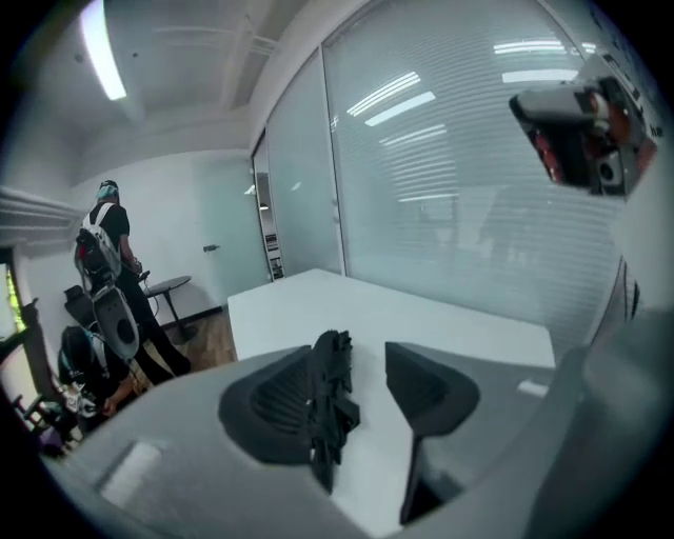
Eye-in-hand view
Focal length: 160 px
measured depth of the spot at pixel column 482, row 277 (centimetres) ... 39.7
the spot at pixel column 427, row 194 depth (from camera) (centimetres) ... 47.9
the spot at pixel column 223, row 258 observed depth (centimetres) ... 200.8
